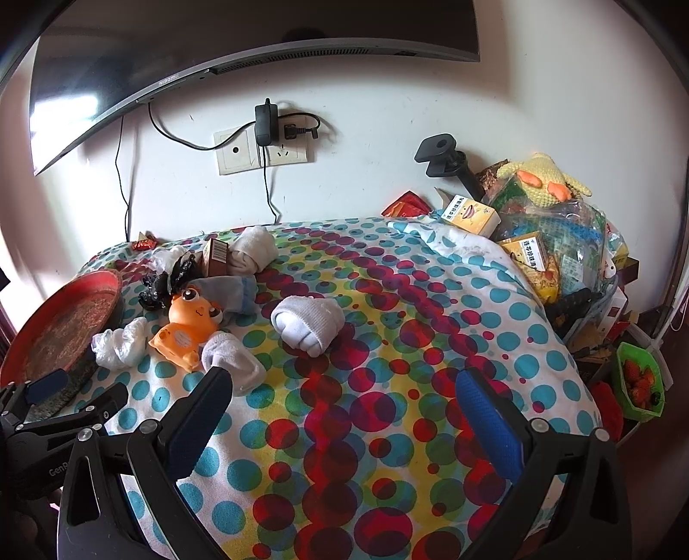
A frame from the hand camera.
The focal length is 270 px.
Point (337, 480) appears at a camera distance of 5 in.
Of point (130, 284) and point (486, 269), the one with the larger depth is point (130, 284).
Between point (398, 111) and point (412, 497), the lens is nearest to point (412, 497).
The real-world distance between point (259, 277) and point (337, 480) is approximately 11 in.
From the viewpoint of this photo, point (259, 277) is 13 in away.
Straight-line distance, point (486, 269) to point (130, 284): 22 in.
